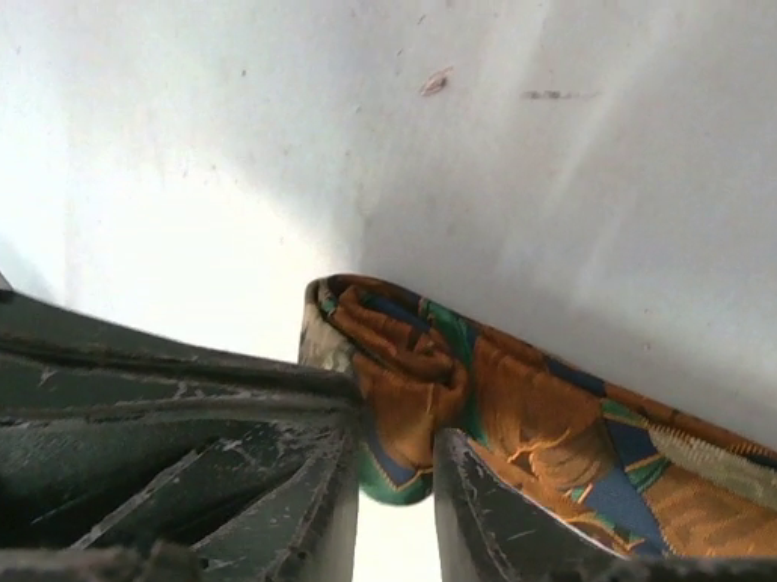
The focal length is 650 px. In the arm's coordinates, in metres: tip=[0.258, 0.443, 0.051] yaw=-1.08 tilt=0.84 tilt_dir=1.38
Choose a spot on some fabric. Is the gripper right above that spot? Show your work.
Fabric: at (651, 478)
Spot straight below the gripper: (420, 425)
Offset right in the image ≈ 0.049 m
Offset up in the image ≈ -0.004 m
Image right, in the arm's axes = (cos(yaw), sin(yaw)) = (cos(-1.08), sin(-1.08)) = (0.471, -0.882)
Image up, in the arm's axes = (-sin(yaw), cos(yaw)) = (0.882, 0.471)
Move = offset right · image right + offset up · image up = 0.049 · (0.471, -0.882) + (-0.004) · (0.882, 0.471) = (0.020, -0.045) m
Goal = tip + move = (0.258, 0.443) + (0.020, -0.045) = (0.278, 0.398) m
Distance to move = √(0.020² + (-0.045)²) = 0.049 m
Lined up (within 0.02 m)? 0.049 ≥ 0.02, so no
